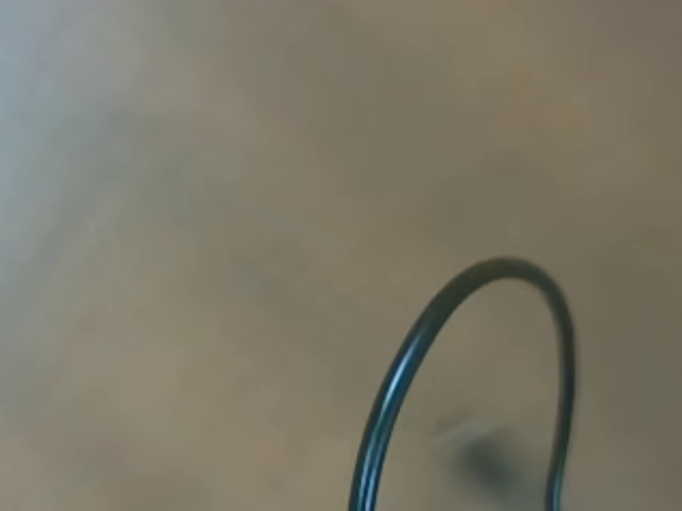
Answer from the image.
The spot at pixel column 548, row 240 closer than 0.5 meters to the lens? True or false?
Answer:
True.
need distance the spot at pixel column 178, row 328 to the spot at pixel column 112, row 355
Answer:
0.017 meters.
What's the depth to the spot at pixel column 505, row 155?
Answer:
0.214 meters.
Camera-wise, the spot at pixel column 603, row 332 or the spot at pixel column 112, row 355, which is closer?
Answer:
The spot at pixel column 112, row 355.
